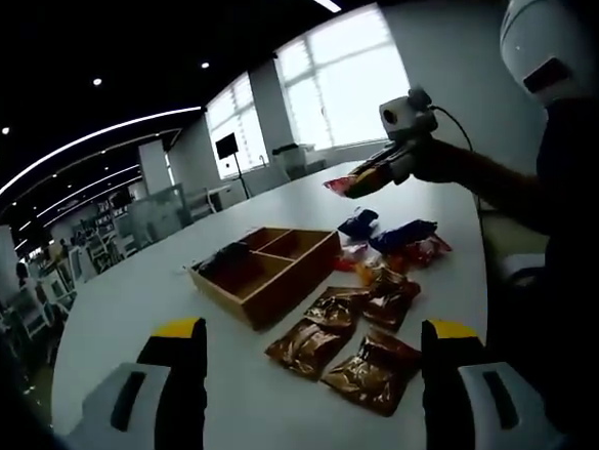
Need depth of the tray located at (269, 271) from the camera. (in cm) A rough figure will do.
Looks like 35 cm.
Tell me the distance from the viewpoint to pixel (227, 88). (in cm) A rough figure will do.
329 cm, roughly.
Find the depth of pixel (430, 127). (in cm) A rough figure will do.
I'd say 25 cm.
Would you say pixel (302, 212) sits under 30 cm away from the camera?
no
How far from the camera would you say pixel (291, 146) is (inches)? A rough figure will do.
Its depth is about 97 in.
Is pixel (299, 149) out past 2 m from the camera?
yes
